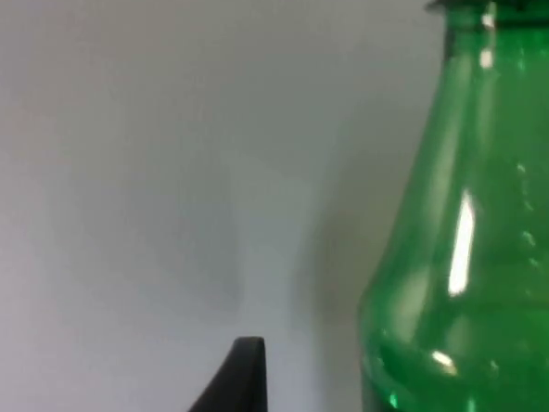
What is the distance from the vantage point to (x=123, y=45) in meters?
0.130

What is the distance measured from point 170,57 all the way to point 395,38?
5.2cm

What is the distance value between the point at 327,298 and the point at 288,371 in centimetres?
2.2

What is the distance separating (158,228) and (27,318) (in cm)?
3.9

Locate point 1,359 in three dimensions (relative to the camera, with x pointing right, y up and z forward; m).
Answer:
(-0.068, -0.038, 0.142)

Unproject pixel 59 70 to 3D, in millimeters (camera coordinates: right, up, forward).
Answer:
(-48, 30, 130)

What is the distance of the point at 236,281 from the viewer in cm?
14.1

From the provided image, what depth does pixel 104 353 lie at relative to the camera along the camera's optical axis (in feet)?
0.470

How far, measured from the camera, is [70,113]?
13.2cm

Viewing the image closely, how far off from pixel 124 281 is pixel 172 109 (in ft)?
0.143

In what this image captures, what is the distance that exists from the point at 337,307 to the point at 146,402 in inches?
2.14

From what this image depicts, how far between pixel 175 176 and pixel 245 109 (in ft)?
0.075

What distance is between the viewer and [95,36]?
0.129 m

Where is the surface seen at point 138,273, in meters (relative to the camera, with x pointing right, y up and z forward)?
(-0.033, -0.016, 0.140)

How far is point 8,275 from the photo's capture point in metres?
0.138

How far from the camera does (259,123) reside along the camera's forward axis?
13.4 centimetres

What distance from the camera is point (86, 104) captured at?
132 mm

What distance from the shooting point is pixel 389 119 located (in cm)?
13.5
